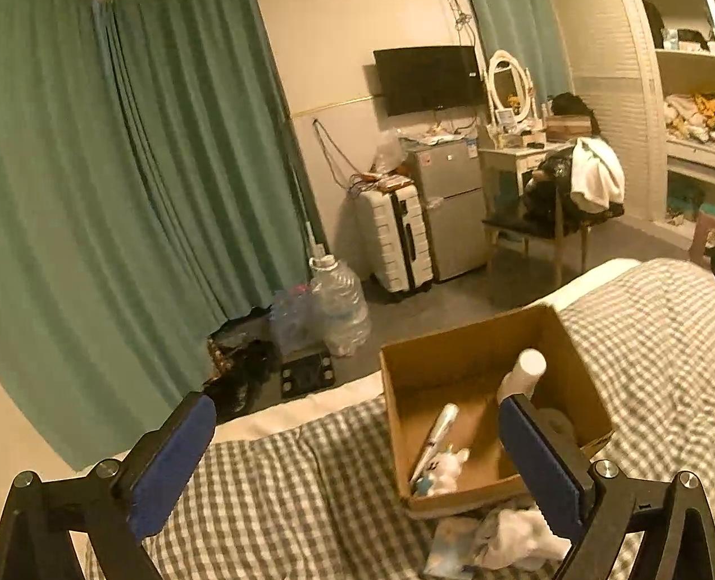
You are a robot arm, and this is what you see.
The distance between the lens and the open cardboard box located at (470, 346) is 14.8 inches.
The direct distance between the white tube located at (437, 438) and the white crumpled cloth located at (515, 537) works out to 5.9 inches.
The estimated distance from the white bottle located at (524, 371) to the small packet located at (448, 553) is 7.7 inches.
